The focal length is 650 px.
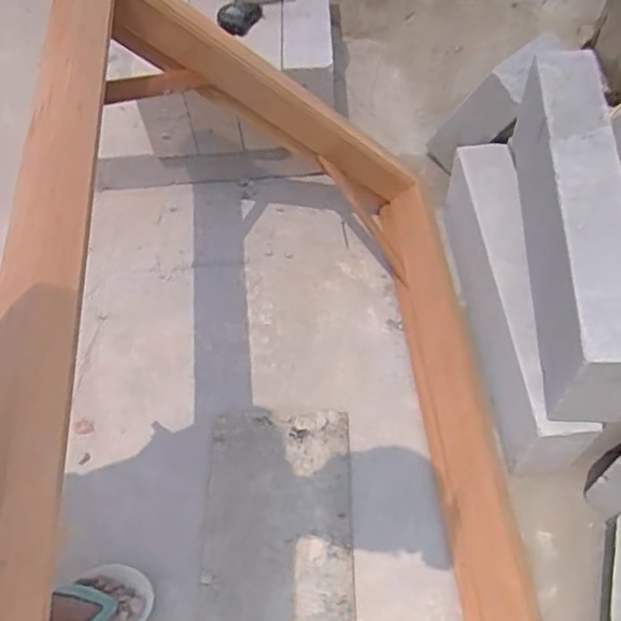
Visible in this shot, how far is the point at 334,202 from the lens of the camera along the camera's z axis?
1.44 meters

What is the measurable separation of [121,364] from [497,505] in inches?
28.87

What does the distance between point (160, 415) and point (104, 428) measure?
0.337ft

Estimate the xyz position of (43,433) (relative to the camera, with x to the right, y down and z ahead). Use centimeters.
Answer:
(-21.8, 10.0, 53.9)

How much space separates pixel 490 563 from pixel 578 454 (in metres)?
0.23

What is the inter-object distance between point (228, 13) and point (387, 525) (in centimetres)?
102.3

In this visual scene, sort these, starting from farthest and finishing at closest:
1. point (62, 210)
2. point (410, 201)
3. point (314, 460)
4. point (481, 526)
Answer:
point (410, 201) > point (314, 460) > point (481, 526) > point (62, 210)

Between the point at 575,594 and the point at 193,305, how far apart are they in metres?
0.85

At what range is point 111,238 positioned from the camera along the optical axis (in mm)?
1433

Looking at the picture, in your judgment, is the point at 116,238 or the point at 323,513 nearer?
the point at 323,513

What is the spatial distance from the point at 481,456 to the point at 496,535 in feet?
0.41

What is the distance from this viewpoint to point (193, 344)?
4.236ft

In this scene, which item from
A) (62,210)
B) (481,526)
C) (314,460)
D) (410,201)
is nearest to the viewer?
(62,210)

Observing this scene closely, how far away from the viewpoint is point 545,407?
93.6 centimetres

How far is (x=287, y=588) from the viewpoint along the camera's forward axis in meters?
1.03

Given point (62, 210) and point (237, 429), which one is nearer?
point (62, 210)

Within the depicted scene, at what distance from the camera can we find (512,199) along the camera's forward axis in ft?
3.94

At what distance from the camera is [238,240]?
4.640 ft

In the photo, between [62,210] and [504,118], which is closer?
[62,210]

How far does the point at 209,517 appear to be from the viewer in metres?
1.10

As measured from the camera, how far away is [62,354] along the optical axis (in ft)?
1.94

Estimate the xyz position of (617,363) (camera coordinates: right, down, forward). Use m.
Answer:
(0.374, 0.064, 0.790)

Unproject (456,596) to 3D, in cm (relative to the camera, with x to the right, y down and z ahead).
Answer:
(22.4, 43.9, 99.7)
